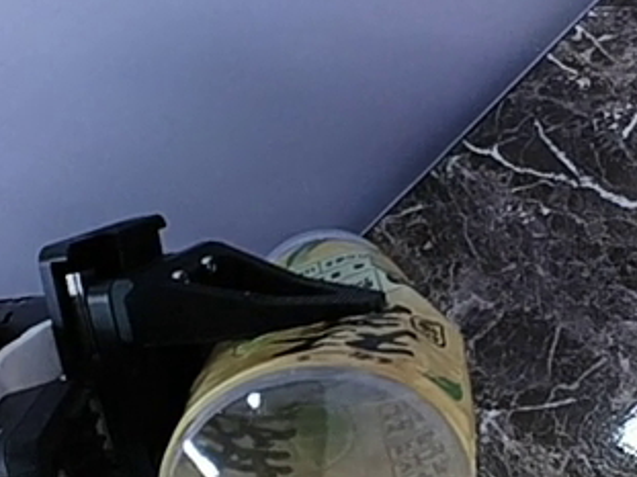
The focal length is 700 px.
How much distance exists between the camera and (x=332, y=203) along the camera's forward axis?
0.667 m

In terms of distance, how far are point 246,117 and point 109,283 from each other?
394mm

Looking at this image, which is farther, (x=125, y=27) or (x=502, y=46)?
(x=502, y=46)

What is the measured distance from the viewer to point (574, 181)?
532mm

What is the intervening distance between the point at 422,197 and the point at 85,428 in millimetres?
478

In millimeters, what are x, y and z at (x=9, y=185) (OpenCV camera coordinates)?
(-246, -42, 522)

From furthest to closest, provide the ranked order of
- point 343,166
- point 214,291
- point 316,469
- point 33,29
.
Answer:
point 343,166
point 33,29
point 214,291
point 316,469

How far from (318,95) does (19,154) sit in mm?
257

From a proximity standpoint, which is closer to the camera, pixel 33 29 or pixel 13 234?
pixel 33 29

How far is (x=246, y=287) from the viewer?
0.686ft

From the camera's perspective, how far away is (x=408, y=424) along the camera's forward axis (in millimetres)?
137

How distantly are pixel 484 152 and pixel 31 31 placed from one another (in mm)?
391

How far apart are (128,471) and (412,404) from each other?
121mm

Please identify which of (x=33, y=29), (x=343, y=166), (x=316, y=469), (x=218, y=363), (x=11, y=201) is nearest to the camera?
(x=316, y=469)

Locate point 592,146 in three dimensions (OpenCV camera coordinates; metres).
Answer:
(0.223, -0.074, 0.538)

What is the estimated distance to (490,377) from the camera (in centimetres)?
48.7

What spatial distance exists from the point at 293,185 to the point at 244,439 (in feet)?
1.678

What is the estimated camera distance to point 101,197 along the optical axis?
0.563m

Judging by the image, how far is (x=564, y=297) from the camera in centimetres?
48.4

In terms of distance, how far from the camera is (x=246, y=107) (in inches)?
22.75

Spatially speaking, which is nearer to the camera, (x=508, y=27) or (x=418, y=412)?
(x=418, y=412)

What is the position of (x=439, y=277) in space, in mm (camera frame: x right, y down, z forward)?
(98, 32, 563)

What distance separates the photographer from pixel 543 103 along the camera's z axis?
59.6cm
